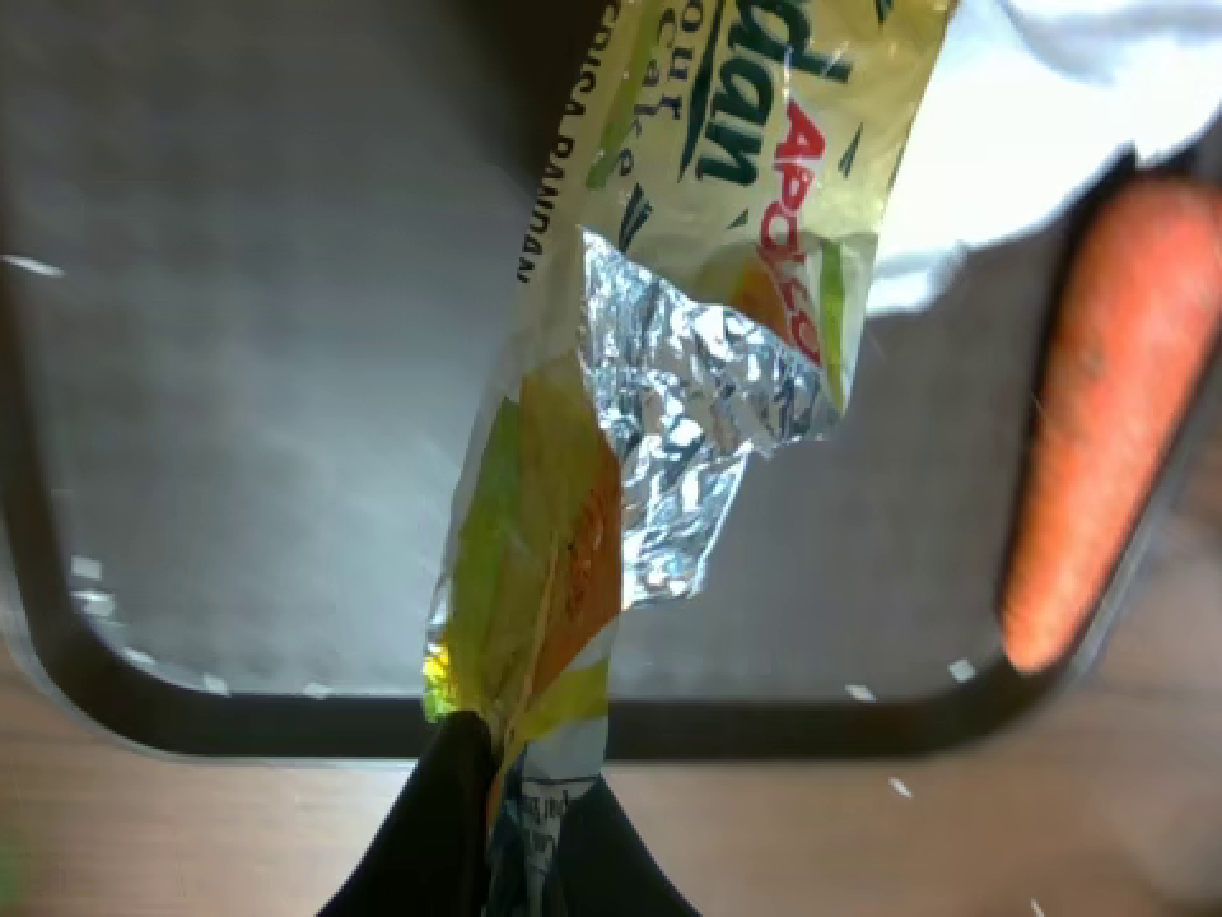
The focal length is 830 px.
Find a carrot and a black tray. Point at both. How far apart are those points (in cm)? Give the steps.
Carrot: pixel (1157, 258), depth ≈ 17.3 cm
Black tray: pixel (271, 189), depth ≈ 18.0 cm
Offset across the image ≈ 19.0 cm
Depth offset = 18.0 - 17.3 = 0.7 cm
Distance = sqrt(offset across the image^2 + depth offset^2) = sqrt(19.0^2 + 0.7^2) = 19.0 cm
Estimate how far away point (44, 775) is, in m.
0.253
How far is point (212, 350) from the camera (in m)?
0.196
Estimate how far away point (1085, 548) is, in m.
0.208
